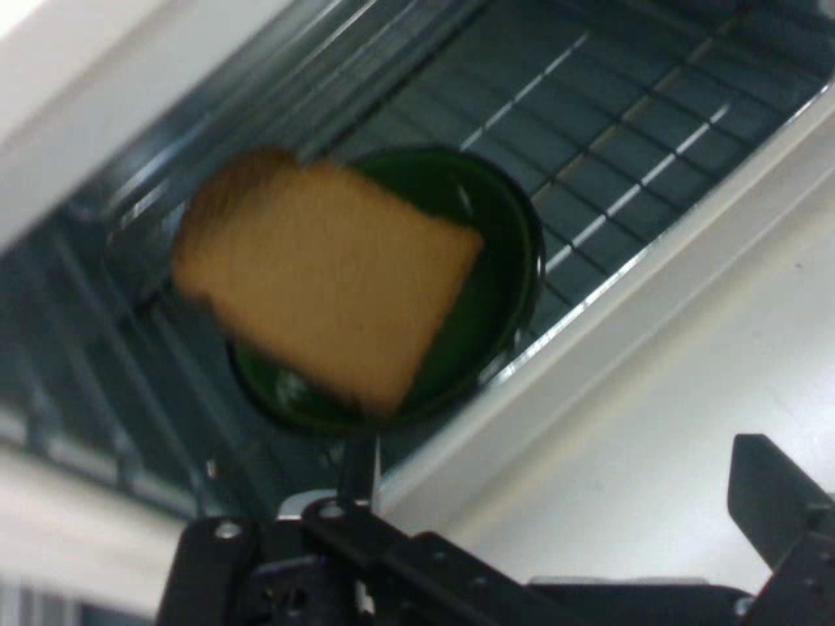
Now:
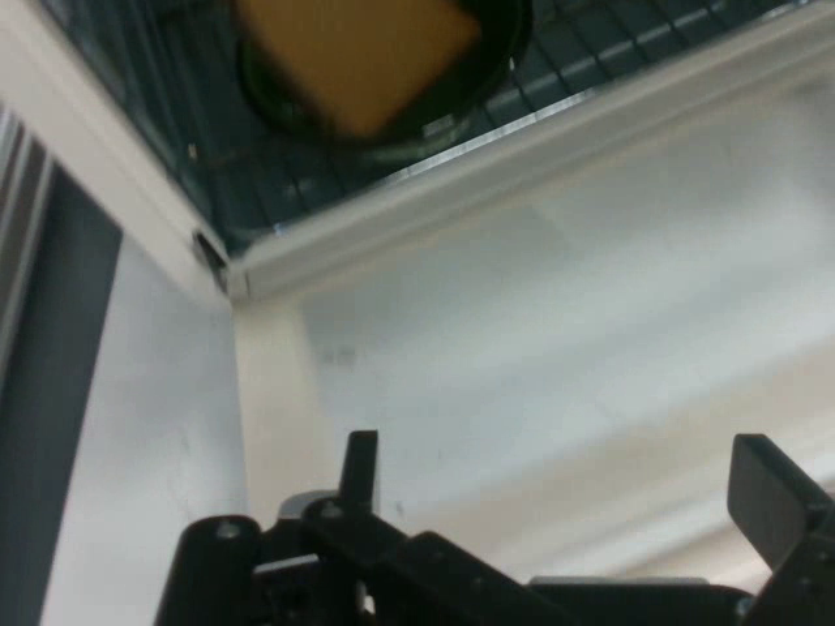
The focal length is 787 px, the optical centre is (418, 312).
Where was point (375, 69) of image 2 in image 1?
[384, 327]
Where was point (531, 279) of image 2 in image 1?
[638, 497]
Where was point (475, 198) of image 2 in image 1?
[539, 420]
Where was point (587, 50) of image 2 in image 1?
[596, 211]
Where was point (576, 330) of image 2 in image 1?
[716, 550]
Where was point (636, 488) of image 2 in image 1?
out of view
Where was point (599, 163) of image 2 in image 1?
[661, 331]
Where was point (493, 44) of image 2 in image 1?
[504, 257]
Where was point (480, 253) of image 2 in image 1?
[566, 479]
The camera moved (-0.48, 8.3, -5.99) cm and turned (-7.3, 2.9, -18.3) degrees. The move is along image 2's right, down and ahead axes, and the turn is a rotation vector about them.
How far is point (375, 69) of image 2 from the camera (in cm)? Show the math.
Same point in image 1: (384, 327)
Lens distortion: small
Corrected for the turn = (384, 327) rotated by (7.3, -2.9, 18.3) degrees = (357, 210)
Parallax in y = 210 - 69 = 141 px
Pixels from centre = 210 - 312 = -102 px
Depth = (focal length * move down - pixels from centre * move ahead) / parallax = (787 * 8.3 - (-102) * (-5.99)) / 141 = (6532.1 - 610.98) / 141 = 5921.12 / 141 = 42.0 cm
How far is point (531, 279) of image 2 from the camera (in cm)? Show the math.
Same point in image 1: (638, 497)
Lens distortion: small
Corrected for the turn = (638, 497) rotated by (7.3, -2.9, 18.3) degrees = (540, 445)
Parallax in y = 445 - 279 = 166 px
Pixels from centre = 445 - 312 = 133 px
Depth = (focal length * move down - pixels from centre * move ahead) / parallax = (787 * 8.3 - 133 * (-5.99)) / 166 = (6532.1 - (-796.67)) / 166 = 7328.77 / 166 = 44.1 cm
